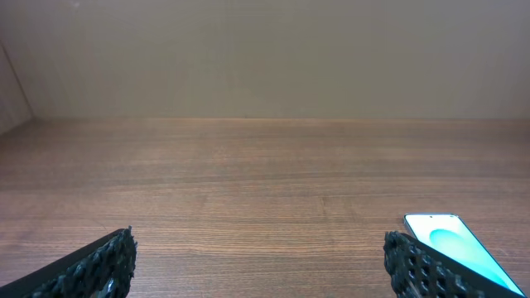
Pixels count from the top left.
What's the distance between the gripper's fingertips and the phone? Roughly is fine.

31cm

